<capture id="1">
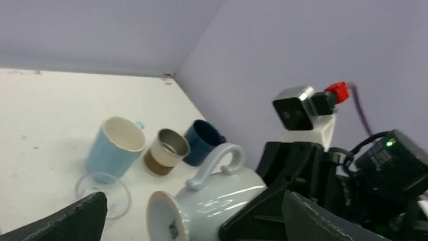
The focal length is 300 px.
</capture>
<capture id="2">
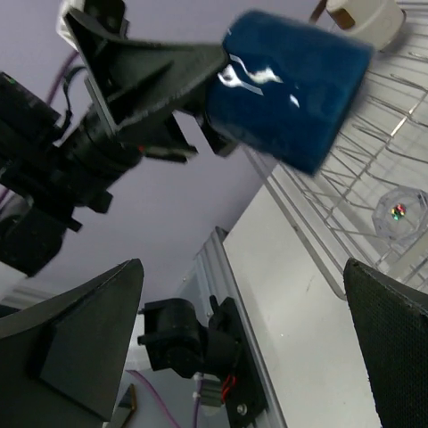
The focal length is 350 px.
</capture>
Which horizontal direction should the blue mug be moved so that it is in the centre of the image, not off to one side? left
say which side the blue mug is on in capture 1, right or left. left
